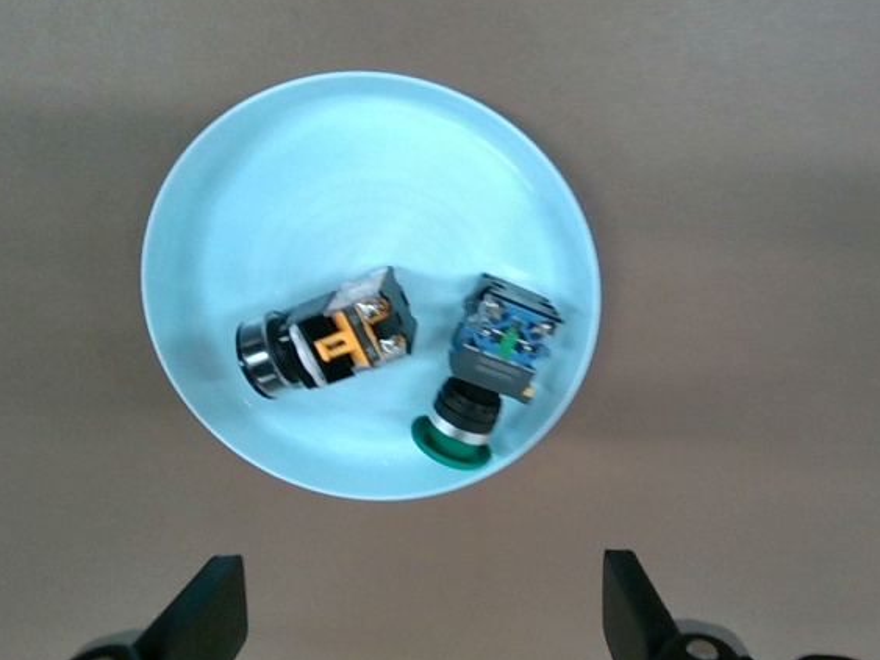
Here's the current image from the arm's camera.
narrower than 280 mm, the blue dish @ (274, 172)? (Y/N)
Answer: Y
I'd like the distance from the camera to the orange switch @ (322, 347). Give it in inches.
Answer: 9.2 in from the camera.
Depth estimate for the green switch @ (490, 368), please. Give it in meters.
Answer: I'd say 0.247 m.
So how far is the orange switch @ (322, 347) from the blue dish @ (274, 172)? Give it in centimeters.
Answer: ~7.4 cm
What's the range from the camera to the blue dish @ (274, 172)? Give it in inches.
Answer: It's 9.6 in away.
